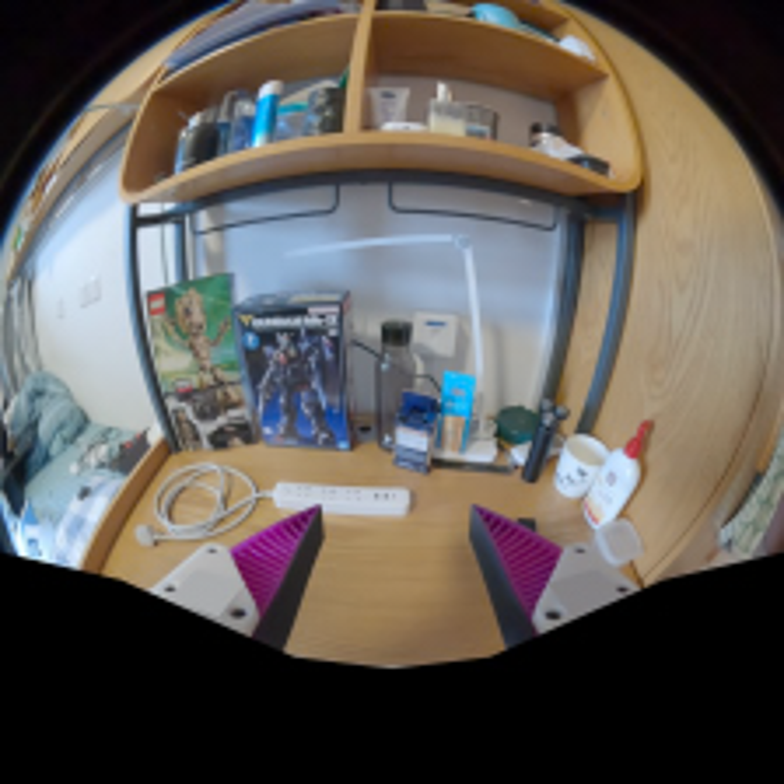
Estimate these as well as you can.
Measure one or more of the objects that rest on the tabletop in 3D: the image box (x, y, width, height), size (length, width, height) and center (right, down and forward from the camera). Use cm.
1. white power strip: [273, 483, 137, 35], [22.4, 3.7, 2.7], [-8.5, 18.1, 47.2] cm

